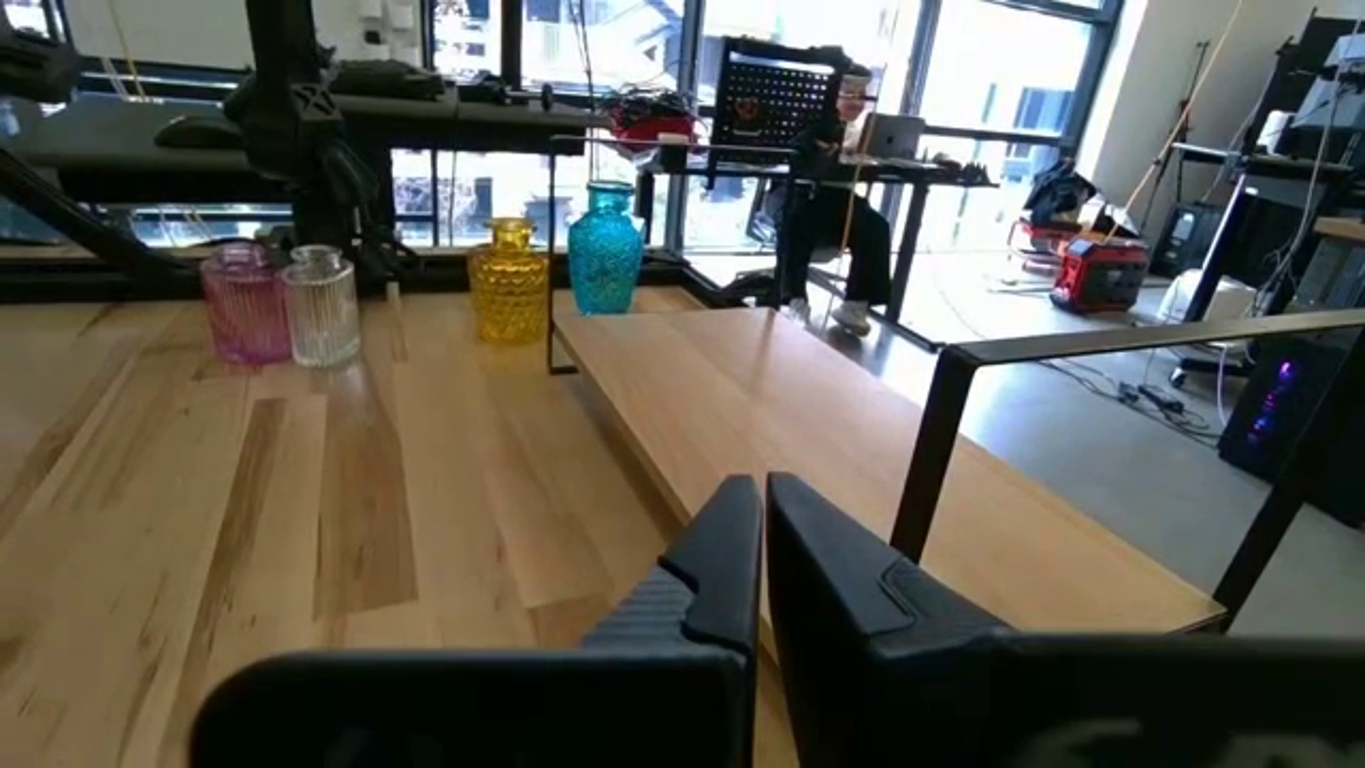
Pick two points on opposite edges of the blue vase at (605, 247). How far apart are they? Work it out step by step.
Physical size ≈ 7.0 cm
Edges: (568, 247), (643, 247)
Apparent size = 643 − 568 = 75 px
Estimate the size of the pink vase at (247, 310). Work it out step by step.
Physical size ≈ 8.9 cm
Edges: (234, 244), (258, 363)
Apparent size = √((258 − 234)² + (363 − 244)²) = 121 px
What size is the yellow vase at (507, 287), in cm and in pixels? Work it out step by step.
Physical size ≈ 11.3 cm
Edges: (507, 218), (507, 342)
Apparent size = 342 − 218 = 124 px
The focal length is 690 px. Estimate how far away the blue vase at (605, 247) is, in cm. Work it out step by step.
Distance from the camera = focal length × physical size / apparent size = 690 × 7.0 / 75 = 64.4 cm
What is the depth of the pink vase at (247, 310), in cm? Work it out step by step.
Distance from the camera = focal length × physical size / apparent size = 690 × 8.9 / 121 = 50.8 cm
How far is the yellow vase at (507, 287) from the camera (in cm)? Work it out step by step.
Distance from the camera = focal length × physical size / apparent size = 690 × 11.3 / 124 = 62.9 cm
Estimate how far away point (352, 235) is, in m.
0.662
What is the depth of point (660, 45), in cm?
350.1
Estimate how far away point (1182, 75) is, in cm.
421.5
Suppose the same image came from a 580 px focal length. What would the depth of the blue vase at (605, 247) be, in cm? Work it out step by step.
Distance from the camera = focal length × physical size / apparent size = 580 × 7.0 / 75 = 54.1 cm
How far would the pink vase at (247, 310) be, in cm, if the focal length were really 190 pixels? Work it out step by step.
Distance from the camera = focal length × physical size / apparent size = 190 × 8.9 / 121 = 14.0 cm
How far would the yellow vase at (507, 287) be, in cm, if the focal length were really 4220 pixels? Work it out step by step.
Distance from the camera = focal length × physical size / apparent size = 4220 × 11.3 / 124 = 384.6 cm
